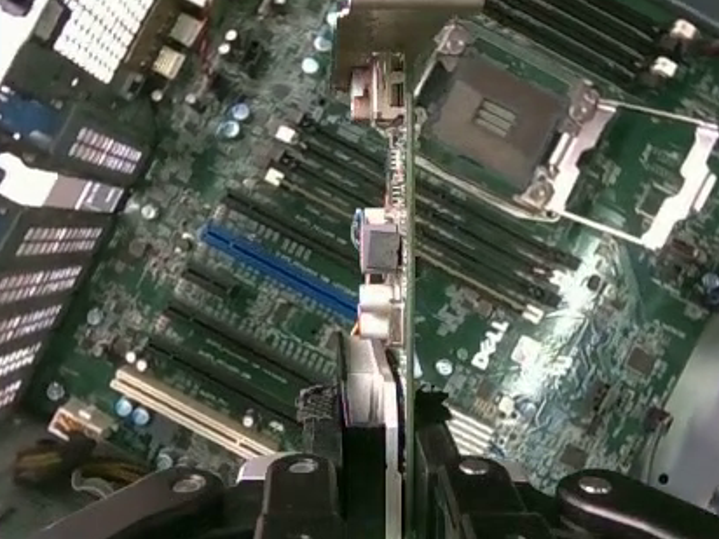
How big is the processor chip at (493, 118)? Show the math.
True size ≈ 6.0 cm
Edges: (442, 93), (550, 147)
Size in the image = sqrt((550 - 442)^2 + (147 - 93)^2) = 121 px
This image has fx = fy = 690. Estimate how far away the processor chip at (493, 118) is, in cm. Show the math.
Depth = focal length * true size / size in the image = 690 * 6.0 / 121 = 34.2 cm
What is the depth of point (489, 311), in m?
0.34
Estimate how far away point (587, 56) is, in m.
0.34
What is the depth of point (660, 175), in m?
0.34
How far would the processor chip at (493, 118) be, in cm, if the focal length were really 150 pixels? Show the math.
Depth = focal length * true size / size in the image = 150 * 6.0 / 121 = 7.4 cm
